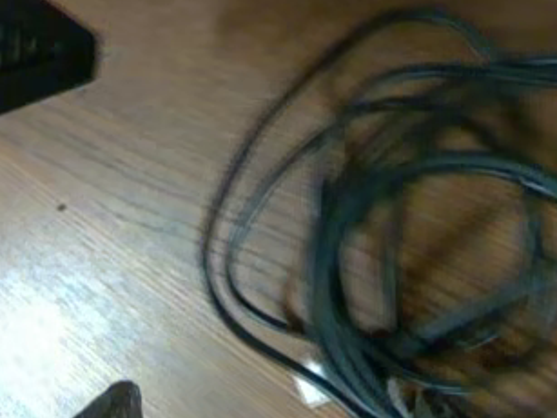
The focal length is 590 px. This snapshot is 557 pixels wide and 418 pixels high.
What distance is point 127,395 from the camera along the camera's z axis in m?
0.09

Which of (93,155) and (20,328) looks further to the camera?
(20,328)

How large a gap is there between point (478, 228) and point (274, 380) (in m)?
0.09

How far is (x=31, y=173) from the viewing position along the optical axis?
25.9cm

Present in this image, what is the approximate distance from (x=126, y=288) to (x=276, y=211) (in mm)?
74

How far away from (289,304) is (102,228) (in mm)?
88

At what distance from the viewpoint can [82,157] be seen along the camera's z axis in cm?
24.4

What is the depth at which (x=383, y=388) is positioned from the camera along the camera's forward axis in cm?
17.4

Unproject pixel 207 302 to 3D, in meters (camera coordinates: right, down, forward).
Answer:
(-0.026, 0.034, 0.214)

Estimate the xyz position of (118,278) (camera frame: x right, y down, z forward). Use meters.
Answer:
(-0.063, 0.028, 0.235)

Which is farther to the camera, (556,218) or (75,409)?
(75,409)

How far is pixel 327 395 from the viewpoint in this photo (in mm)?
189

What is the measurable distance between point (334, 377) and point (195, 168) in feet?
0.29

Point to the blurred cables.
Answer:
(487, 238)

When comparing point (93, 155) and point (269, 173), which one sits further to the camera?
point (93, 155)

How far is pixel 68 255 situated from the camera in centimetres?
24.8

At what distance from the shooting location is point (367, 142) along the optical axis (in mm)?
184

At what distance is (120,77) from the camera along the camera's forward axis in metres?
0.23
